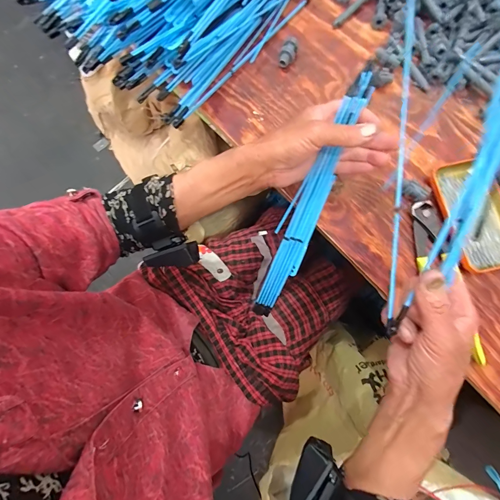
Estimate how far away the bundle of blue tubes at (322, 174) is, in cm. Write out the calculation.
Endpoints: (367, 66), (261, 313)
Real size ≈ 34.2 cm
Size in pixels = √((367 − 261)² + (313 − 66)²) = 269 px
Focal length ≈ 290 px
Depth = focal length × real size / size in pixels = 290 × 34.2 / 269 = 36.9 cm
